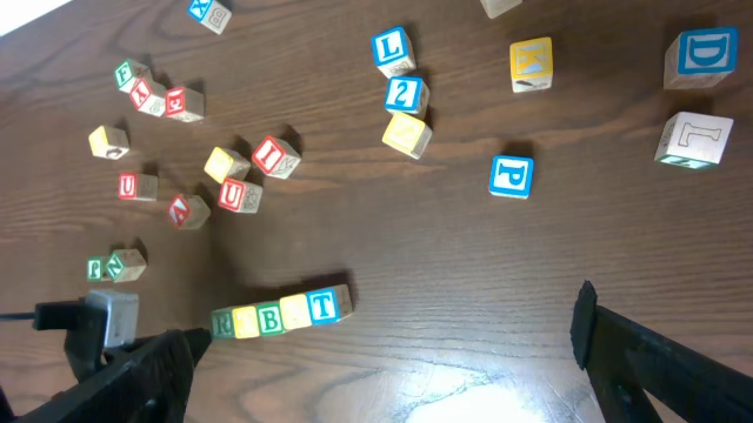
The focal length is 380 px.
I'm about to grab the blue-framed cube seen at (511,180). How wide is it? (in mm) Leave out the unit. 30
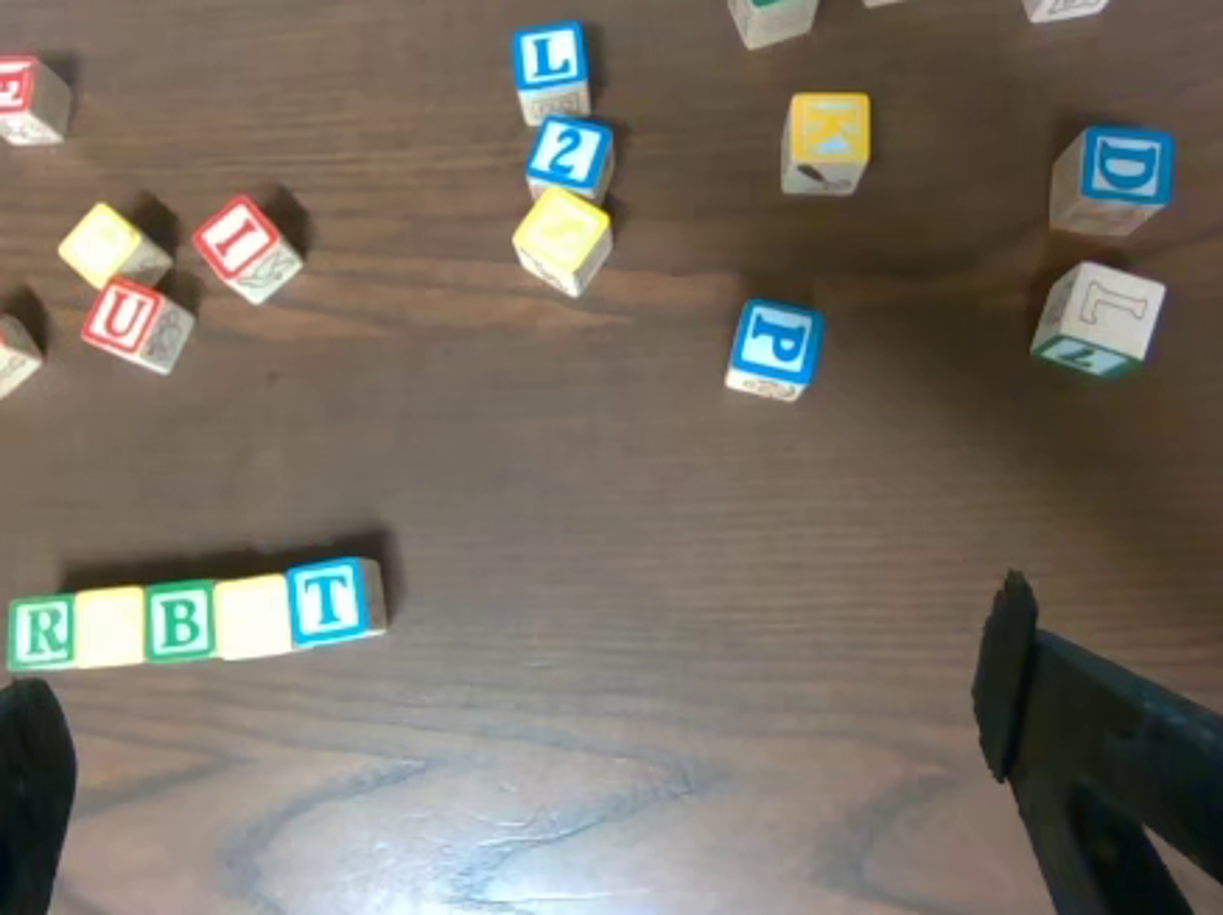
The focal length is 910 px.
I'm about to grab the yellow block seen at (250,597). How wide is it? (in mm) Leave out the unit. 29
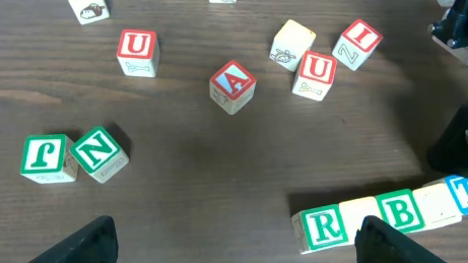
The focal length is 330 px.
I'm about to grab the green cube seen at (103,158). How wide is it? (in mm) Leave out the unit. 29
